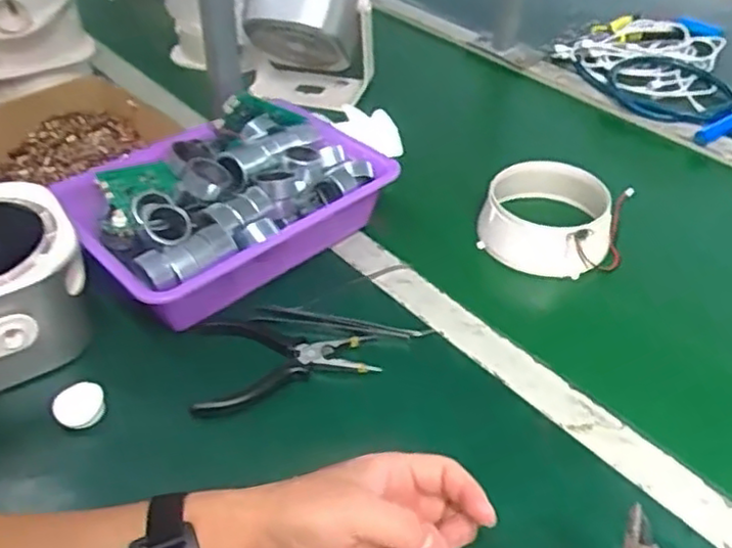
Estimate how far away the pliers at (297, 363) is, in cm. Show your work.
Edges: (189, 409), (375, 337)
Actual span across the view ≈ 16.0 cm
Span in the image = sqrt((375 - 189)^2 + (409 - 337)^2) = 199 px
Focal length ≈ 720 px
Distance from the camera = focal length * actual span / span in the image = 720 * 16.0 / 199 = 57.9 cm
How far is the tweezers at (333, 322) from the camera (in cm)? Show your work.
Edges: (257, 311), (429, 334)
Actual span across the view ≈ 14.5 cm
Span in the image = sqrt((429 - 257)^2 + (334 - 311)^2) = 174 px
Distance from the camera = focal length * actual span / span in the image = 720 * 14.5 / 174 = 60.0 cm
